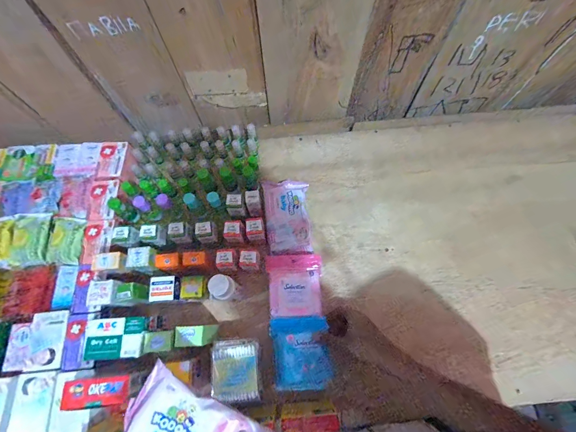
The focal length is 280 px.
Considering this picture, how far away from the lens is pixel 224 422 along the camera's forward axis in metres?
0.31

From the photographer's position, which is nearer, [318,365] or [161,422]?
[161,422]

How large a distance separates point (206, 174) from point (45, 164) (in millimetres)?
377

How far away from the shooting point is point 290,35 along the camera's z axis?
1.690ft

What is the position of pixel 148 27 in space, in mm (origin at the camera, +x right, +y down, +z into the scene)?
(-252, -340, 509)

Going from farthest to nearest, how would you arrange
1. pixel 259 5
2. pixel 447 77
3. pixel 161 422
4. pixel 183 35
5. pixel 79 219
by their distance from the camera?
pixel 447 77
pixel 79 219
pixel 183 35
pixel 259 5
pixel 161 422

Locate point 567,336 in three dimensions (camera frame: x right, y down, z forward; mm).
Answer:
(539, 233, 546)

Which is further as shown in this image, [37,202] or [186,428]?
[37,202]

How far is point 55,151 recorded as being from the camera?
65.3 cm

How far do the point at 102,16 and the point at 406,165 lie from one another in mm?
686

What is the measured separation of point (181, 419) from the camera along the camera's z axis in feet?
0.99

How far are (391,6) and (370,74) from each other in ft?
0.45

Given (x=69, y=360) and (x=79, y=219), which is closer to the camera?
(x=69, y=360)

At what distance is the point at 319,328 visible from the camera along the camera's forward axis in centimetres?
49.8

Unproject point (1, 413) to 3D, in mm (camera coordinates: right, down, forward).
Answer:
(-454, 313, 448)

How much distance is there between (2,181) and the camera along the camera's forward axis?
0.62 m

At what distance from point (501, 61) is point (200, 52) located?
0.63 meters

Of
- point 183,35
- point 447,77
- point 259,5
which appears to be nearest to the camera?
point 259,5

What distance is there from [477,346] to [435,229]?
257 mm

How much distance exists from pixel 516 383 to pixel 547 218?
40.5 centimetres

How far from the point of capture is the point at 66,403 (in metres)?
0.39

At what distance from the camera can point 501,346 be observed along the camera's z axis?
0.53 metres

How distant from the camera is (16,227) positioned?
0.58 meters
